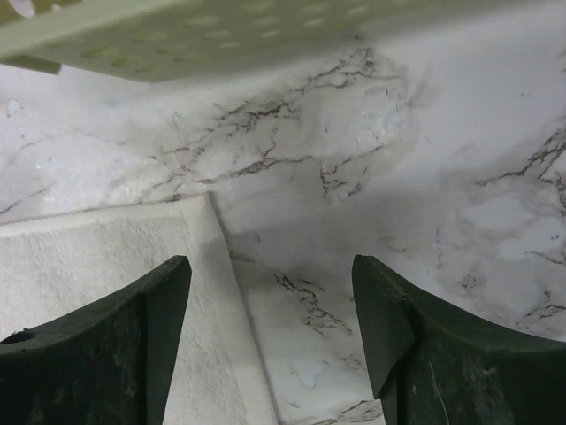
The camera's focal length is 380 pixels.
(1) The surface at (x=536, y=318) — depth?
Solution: 0.159 m.
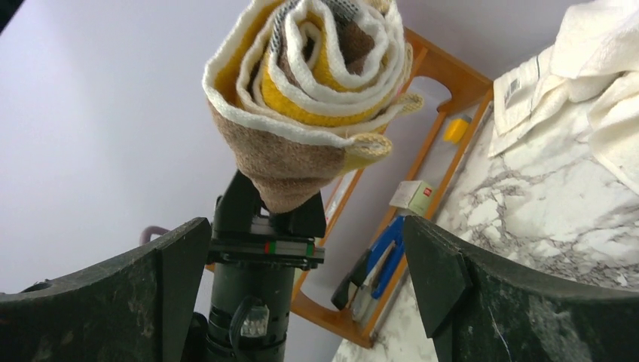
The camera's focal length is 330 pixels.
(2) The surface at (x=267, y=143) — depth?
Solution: 0.121 m.
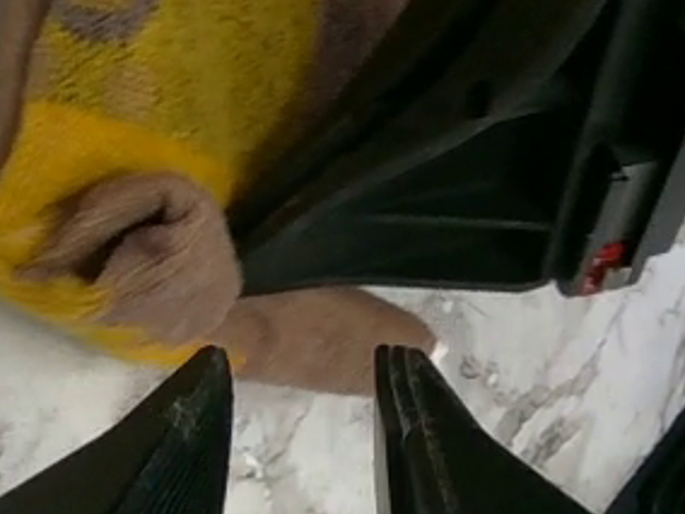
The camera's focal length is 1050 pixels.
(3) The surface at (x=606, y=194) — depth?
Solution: 0.223 m.
